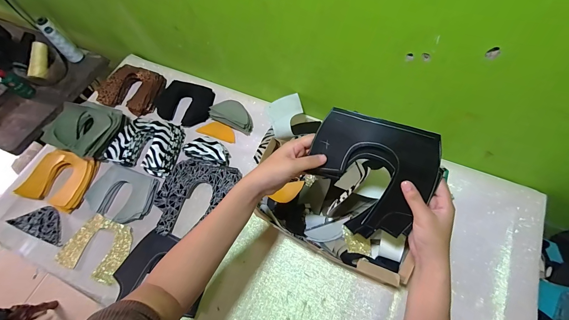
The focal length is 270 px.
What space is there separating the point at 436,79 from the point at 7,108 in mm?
1136

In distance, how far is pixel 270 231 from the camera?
1.987 feet

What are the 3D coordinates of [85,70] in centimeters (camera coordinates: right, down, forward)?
(-63.3, -28.4, 87.0)

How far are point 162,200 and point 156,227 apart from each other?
64 mm

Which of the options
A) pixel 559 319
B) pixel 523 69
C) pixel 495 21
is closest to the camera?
pixel 495 21

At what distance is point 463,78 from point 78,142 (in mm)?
851

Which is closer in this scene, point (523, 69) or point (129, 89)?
point (523, 69)

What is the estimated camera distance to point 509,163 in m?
0.557

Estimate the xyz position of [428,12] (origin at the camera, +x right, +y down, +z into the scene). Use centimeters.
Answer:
(20.9, -21.2, 37.7)

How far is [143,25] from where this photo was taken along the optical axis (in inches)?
28.32

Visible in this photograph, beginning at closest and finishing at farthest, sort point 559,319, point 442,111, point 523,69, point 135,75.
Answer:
1. point 523,69
2. point 442,111
3. point 559,319
4. point 135,75

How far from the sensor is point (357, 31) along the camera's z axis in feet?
1.504

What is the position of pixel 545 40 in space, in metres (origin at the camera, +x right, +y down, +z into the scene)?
(0.349, -0.159, 0.346)

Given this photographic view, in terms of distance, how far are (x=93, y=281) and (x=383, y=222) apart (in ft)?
2.061

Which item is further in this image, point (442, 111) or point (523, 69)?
point (442, 111)

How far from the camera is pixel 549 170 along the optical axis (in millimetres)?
522

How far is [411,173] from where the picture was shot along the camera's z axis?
14.15 inches

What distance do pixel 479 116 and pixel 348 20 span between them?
297mm

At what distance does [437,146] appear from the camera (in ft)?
1.097

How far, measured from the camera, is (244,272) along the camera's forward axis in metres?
0.579

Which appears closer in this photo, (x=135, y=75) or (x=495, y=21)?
(x=495, y=21)

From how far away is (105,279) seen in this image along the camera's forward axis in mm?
598

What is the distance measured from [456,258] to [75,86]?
1.137m
